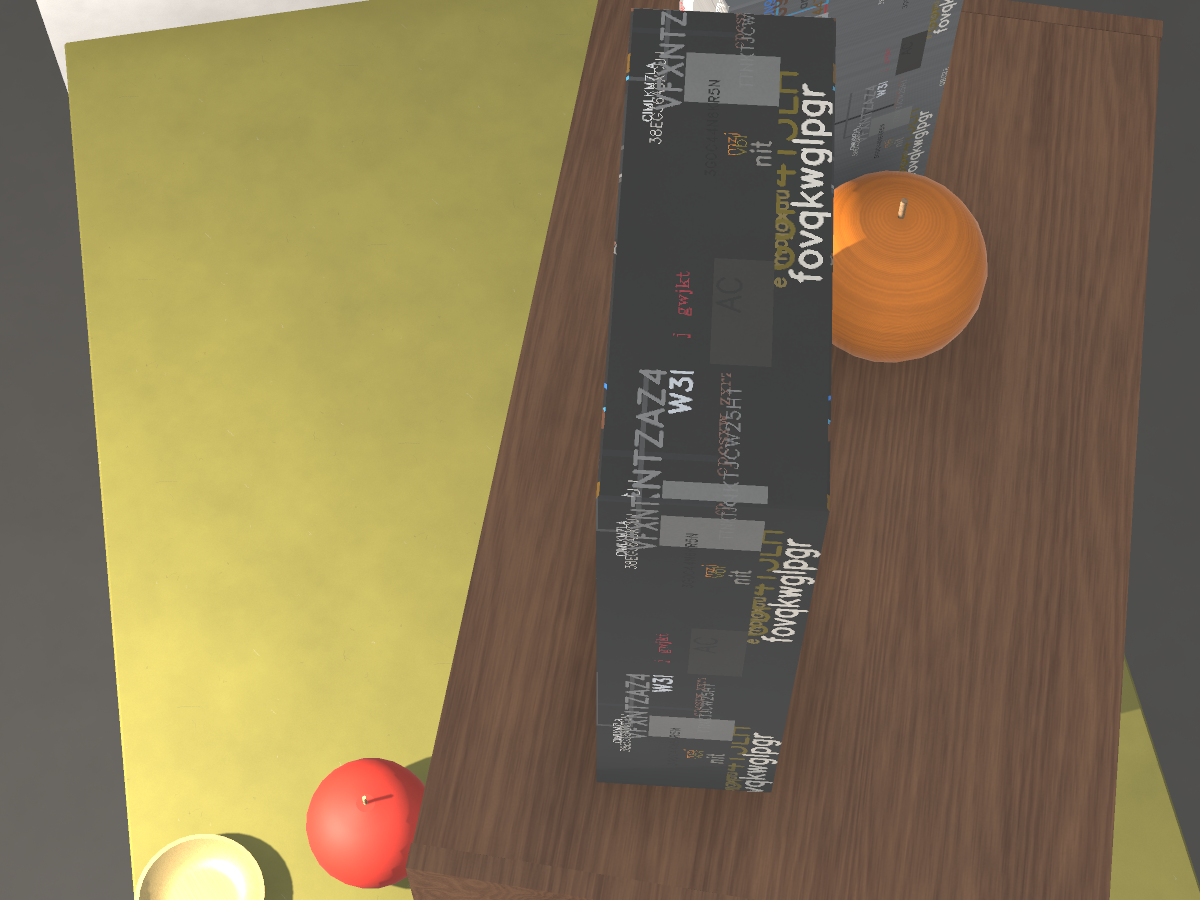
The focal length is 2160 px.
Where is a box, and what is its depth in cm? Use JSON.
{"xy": [714, 395], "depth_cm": 59.6}
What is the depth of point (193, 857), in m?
1.427
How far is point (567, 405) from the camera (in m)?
0.851
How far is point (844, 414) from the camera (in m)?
0.849
